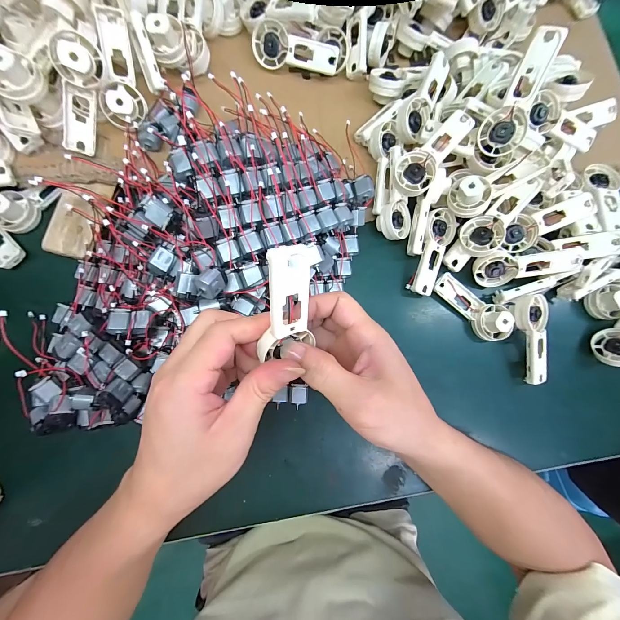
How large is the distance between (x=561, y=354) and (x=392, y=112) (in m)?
0.328

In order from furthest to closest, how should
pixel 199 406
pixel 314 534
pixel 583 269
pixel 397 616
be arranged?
pixel 314 534, pixel 583 269, pixel 397 616, pixel 199 406

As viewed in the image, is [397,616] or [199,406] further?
[397,616]

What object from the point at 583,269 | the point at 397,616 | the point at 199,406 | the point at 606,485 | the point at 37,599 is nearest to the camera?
the point at 199,406

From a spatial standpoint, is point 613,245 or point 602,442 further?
point 602,442

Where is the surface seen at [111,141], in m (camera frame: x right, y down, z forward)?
(-0.204, -0.173, 0.289)

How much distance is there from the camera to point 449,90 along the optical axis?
0.999 ft

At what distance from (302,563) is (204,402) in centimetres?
29.1

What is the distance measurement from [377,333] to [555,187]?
241mm

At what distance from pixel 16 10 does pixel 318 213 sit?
34.6cm

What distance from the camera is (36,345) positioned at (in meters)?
0.268

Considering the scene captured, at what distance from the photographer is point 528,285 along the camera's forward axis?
0.301 metres

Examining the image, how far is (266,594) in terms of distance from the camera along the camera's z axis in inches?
11.47

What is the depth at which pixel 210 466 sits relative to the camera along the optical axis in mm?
158

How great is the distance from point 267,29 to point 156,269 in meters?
0.288

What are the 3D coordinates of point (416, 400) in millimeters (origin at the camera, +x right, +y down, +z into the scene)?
(71, 60, 187)

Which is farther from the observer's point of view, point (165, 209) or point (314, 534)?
point (314, 534)

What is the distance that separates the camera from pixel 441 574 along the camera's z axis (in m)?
0.485

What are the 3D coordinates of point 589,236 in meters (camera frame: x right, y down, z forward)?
(0.284, -0.075, 0.286)

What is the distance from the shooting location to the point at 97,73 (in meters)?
0.256

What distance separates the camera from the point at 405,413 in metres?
0.173

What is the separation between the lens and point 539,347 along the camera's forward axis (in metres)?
0.297

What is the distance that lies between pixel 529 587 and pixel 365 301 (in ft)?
0.962
